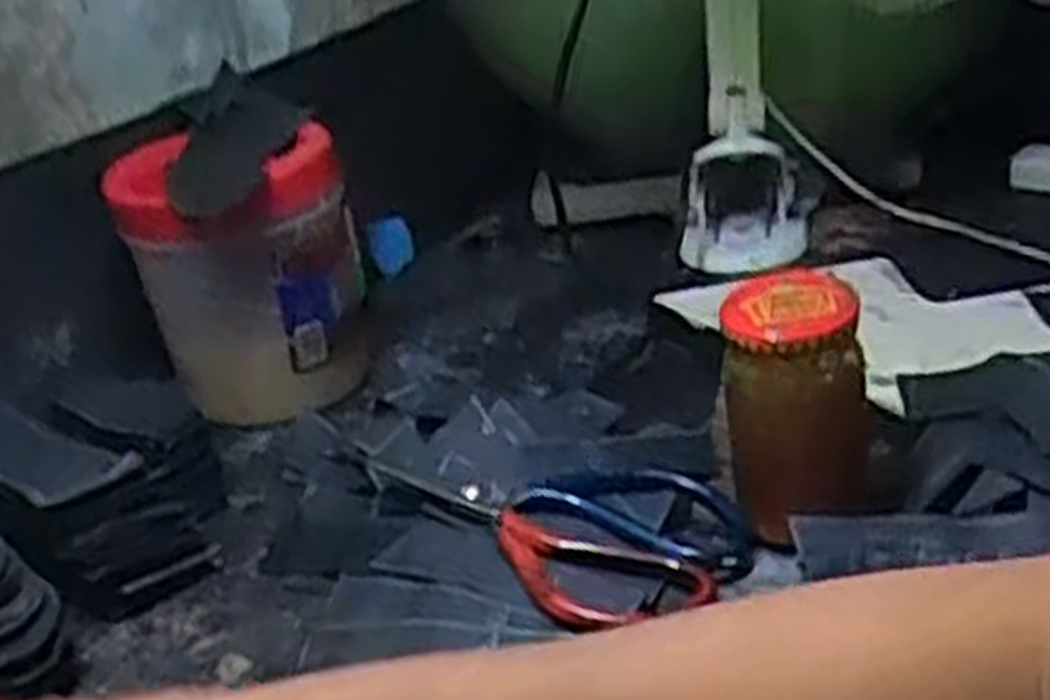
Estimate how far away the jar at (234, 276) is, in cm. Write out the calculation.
Edge pixels: (185, 131), (287, 421)
Real size: about 16.9 cm
Size in pixels = sqrt((287 - 185)^2 + (421 - 131)^2) = 307 px
Focal length: about 1410 px
Depth = focal length * real size / size in pixels = 1410 * 16.9 / 307 = 77.6 cm
